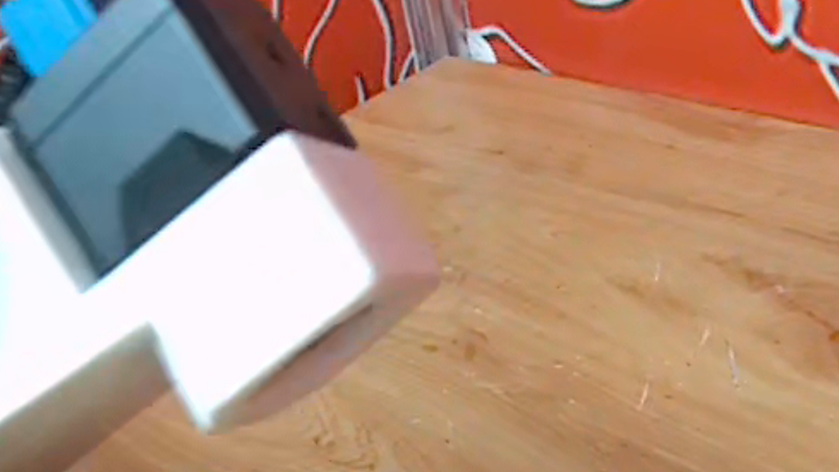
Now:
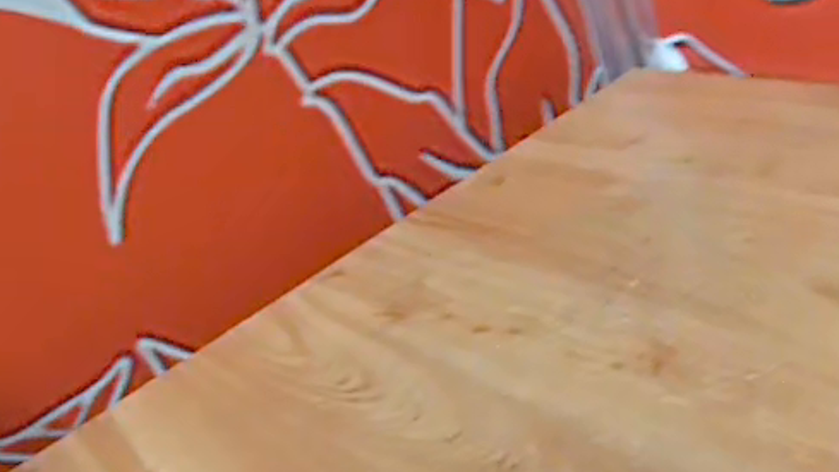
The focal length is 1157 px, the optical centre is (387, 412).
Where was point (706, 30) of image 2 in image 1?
[516, 25]
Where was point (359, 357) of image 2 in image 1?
hidden
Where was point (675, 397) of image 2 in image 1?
[487, 382]
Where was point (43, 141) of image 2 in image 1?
out of view
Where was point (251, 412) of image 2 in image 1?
hidden
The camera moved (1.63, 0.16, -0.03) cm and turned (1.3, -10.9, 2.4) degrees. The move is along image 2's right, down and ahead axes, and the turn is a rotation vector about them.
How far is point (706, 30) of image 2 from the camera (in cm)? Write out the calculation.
Same point in image 1: (516, 25)
Lens distortion: small, but non-square pixels can throw off triangulation
Depth ≈ 80.4 cm
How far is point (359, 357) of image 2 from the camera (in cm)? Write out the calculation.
Same point in image 1: hidden, so can't triangulate
Depth ≈ 63.7 cm
